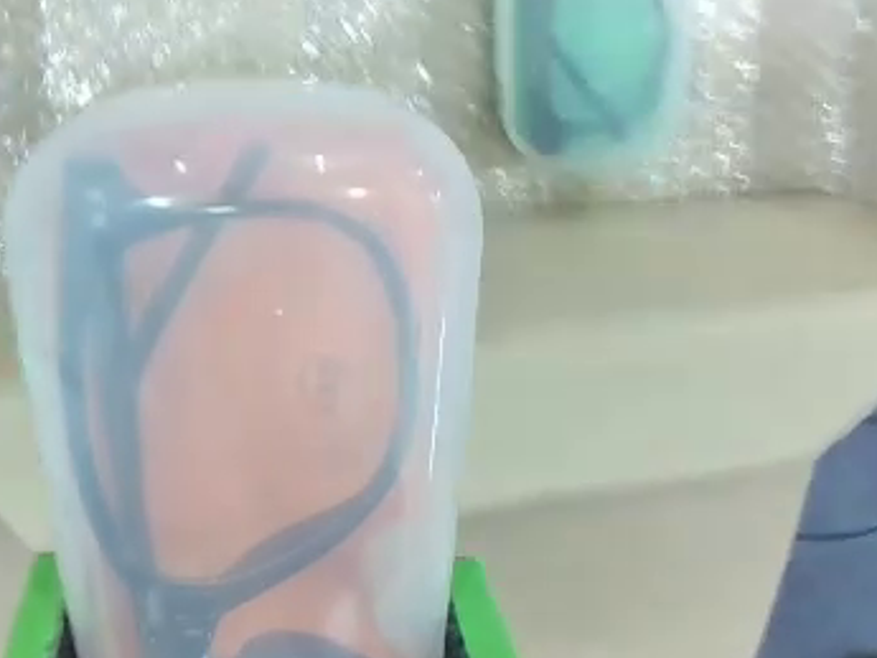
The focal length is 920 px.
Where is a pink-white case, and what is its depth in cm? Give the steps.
Pixel: (245, 486)
Edges: (57, 505), (453, 505)
Apparent span = 453 - 57 = 396 px
True span: about 5.3 cm
Distance from the camera = focal length * true span / apparent span = 920 * 5.3 / 396 = 12.3 cm
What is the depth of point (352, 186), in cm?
10.4
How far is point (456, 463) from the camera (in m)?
0.12
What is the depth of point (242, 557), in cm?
11.8
